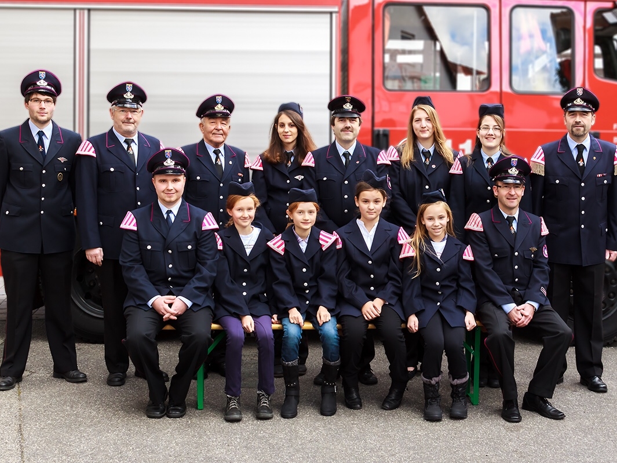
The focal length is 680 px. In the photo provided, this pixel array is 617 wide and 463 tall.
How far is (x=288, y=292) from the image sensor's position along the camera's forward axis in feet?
14.0

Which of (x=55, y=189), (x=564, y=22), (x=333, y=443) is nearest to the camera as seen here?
(x=333, y=443)

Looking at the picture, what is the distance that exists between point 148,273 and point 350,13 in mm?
2547

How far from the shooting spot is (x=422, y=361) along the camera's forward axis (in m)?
4.39

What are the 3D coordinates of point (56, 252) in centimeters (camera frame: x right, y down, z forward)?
(-169, 14, 456)

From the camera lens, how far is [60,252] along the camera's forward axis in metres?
4.59

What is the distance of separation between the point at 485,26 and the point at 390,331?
2636 millimetres

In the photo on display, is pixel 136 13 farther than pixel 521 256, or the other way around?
pixel 136 13

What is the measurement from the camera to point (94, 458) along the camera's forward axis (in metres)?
3.43

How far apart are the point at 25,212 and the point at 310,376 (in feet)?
7.27

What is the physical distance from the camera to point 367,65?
524 centimetres

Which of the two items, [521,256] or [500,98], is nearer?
[521,256]

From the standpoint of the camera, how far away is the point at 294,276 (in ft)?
14.1

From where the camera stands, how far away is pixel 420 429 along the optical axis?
386cm

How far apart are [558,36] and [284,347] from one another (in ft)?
10.9

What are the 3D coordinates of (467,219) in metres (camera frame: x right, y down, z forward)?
(1.11, -0.08, 4.75)

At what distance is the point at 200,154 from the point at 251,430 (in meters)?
1.95

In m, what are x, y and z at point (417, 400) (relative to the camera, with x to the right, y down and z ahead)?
(0.69, 1.07, 4.33)

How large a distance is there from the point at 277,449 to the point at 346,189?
193 cm

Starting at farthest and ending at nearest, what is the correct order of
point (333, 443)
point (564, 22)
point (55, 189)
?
point (564, 22) > point (55, 189) > point (333, 443)

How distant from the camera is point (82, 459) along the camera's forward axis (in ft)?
11.2

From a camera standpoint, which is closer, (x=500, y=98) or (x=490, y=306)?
(x=490, y=306)

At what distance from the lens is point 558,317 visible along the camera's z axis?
13.7ft
